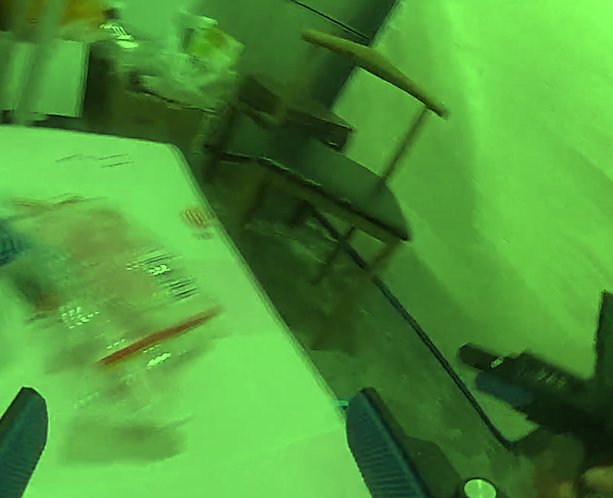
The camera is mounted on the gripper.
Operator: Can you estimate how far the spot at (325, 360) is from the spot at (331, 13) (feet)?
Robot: Approx. 4.4 feet
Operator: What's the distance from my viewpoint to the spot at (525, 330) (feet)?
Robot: Approx. 4.4 feet
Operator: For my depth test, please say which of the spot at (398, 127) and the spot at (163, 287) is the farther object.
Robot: The spot at (398, 127)
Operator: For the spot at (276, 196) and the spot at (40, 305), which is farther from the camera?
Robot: The spot at (276, 196)
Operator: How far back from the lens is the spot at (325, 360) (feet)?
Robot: Approx. 4.0 feet
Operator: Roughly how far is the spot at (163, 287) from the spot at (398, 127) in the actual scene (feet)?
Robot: Approx. 5.1 feet
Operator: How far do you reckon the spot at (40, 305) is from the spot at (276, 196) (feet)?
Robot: Approx. 5.2 feet
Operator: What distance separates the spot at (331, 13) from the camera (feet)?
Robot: Approx. 5.6 feet
